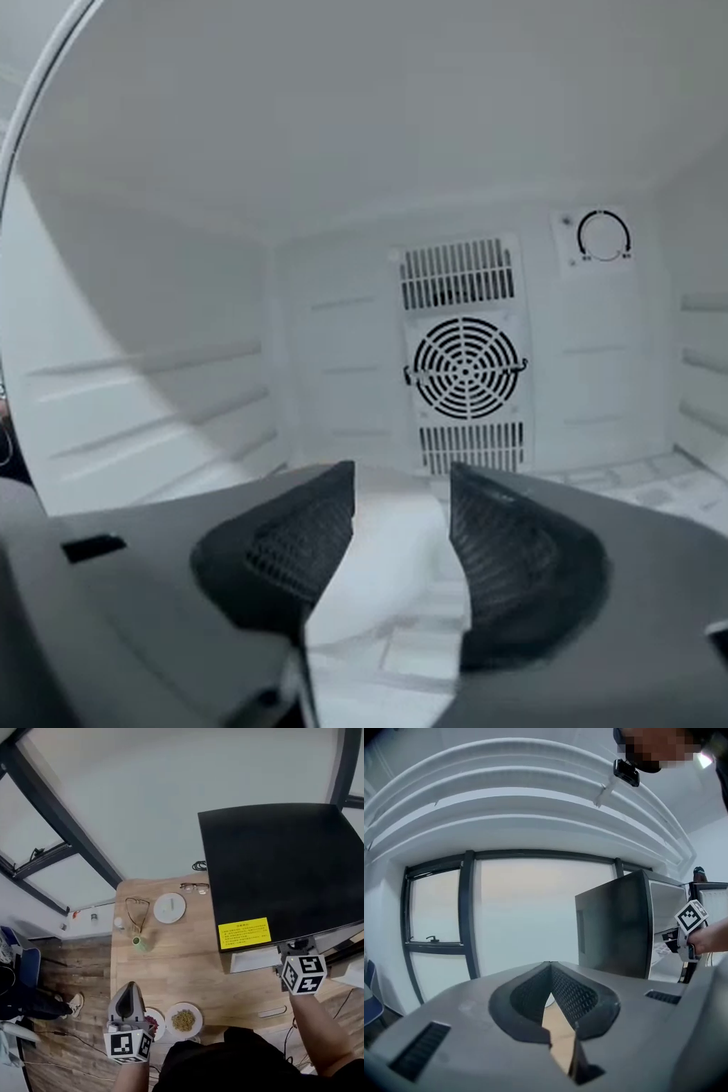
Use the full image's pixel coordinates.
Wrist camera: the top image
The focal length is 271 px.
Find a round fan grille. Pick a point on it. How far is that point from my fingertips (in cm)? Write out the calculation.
Where the fingertips would meet: pixel (387, 458), depth ≈ 10.7 cm
Round fan grille: pixel (467, 366), depth ≈ 20.7 cm
Forward = object depth - fingertip depth = 20.7 - 10.7 = 10.0 cm
Right of the fingertips ≈ 5.6 cm
Down from the fingertips ≈ -2.5 cm
Distance = √(forward² + right² + down²) = √(10.0² + 5.6² + (-2.5)²) = 11.7 cm
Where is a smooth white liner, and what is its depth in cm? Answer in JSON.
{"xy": [153, 316], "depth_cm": 13.3}
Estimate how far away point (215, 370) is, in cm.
17.9
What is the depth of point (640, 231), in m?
0.17
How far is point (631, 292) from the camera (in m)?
0.18
